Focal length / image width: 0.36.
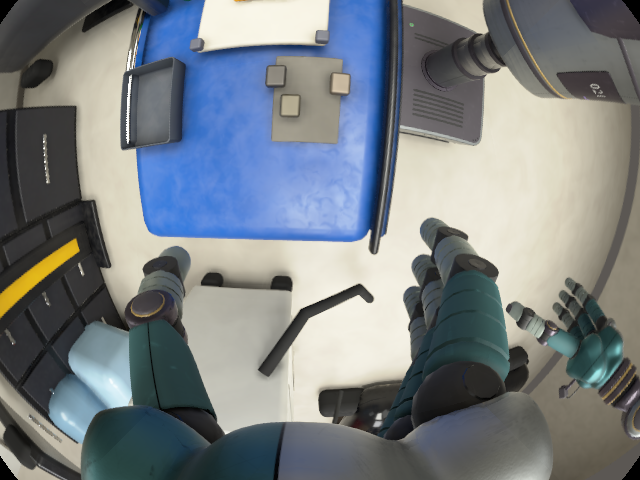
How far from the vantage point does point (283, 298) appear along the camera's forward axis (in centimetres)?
114.6

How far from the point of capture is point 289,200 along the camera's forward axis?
18.78 inches

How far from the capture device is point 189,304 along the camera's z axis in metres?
1.014

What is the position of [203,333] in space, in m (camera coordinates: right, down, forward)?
(-0.500, 0.401, 0.858)

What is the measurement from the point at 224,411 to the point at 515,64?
4.073ft

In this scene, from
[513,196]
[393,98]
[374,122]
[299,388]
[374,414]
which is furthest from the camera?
[299,388]

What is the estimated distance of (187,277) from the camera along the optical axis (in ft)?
4.511

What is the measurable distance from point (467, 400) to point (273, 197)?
0.470 metres

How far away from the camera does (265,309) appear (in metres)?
1.056

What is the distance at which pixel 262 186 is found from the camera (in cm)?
46.1

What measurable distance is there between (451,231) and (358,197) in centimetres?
33.9

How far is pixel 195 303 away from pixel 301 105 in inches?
41.10

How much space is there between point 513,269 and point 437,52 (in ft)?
6.088

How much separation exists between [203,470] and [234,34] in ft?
1.740

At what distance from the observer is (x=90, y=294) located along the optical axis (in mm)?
1137

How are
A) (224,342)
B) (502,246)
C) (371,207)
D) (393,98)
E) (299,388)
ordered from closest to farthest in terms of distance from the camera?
(393,98) < (371,207) < (224,342) < (502,246) < (299,388)

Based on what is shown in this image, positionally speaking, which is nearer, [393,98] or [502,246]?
[393,98]

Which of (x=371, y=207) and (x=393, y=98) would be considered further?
(x=371, y=207)

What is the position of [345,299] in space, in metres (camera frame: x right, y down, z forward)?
(0.108, 0.252, 0.959)

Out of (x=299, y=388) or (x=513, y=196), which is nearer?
(x=513, y=196)

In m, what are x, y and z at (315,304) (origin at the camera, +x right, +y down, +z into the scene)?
(-0.018, 0.252, 0.885)

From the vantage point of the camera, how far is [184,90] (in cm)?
36.1

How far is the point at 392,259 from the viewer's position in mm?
1409
